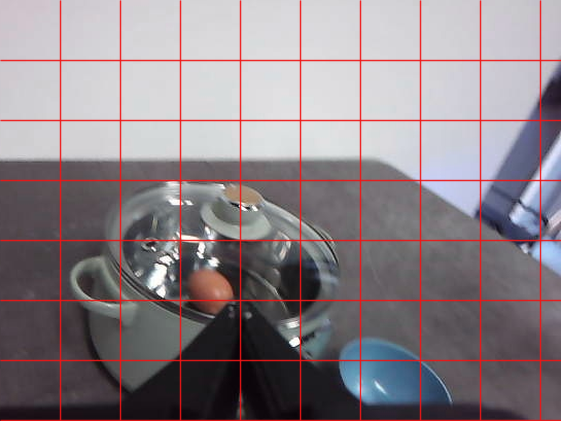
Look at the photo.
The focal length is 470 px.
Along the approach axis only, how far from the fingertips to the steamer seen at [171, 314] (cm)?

20.8 centimeters

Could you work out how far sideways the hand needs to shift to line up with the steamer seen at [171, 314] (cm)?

5.4 centimeters left

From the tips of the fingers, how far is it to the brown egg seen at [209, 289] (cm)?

39.5 centimeters

